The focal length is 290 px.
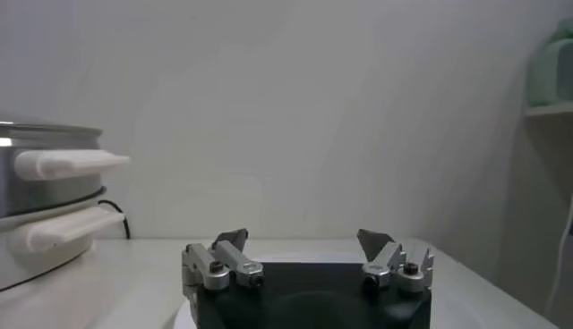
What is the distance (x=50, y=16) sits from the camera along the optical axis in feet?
1.902

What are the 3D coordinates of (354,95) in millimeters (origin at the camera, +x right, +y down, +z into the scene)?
(137, -148, 615)

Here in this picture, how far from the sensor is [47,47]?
1.917 ft

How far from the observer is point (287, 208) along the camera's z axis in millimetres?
629

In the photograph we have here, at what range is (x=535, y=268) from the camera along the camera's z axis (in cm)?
67.6

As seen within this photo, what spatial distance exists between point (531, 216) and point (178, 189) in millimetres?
788

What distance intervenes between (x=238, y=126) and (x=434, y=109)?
0.420 m

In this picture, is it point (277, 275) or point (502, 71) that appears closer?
point (277, 275)

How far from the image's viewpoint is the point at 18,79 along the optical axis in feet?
1.924

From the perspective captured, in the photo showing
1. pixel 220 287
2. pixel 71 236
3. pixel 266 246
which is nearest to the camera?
pixel 220 287

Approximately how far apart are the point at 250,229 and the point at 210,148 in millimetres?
190

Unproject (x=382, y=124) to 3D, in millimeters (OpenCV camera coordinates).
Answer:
(198, -87, 623)

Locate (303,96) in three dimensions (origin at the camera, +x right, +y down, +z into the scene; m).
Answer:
(0.030, -0.146, 0.613)

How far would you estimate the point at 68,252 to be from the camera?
11.18 inches

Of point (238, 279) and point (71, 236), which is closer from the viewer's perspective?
point (238, 279)

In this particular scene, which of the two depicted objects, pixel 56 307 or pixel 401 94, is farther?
pixel 401 94

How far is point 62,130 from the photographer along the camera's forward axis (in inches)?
10.72

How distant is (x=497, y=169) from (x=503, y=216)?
0.110 meters

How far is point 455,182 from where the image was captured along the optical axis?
644mm

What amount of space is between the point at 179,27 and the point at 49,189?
1.493 feet

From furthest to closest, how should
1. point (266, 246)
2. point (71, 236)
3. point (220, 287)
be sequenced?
point (266, 246), point (71, 236), point (220, 287)

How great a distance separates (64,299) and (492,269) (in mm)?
794

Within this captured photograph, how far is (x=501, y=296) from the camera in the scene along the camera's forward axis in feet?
1.304
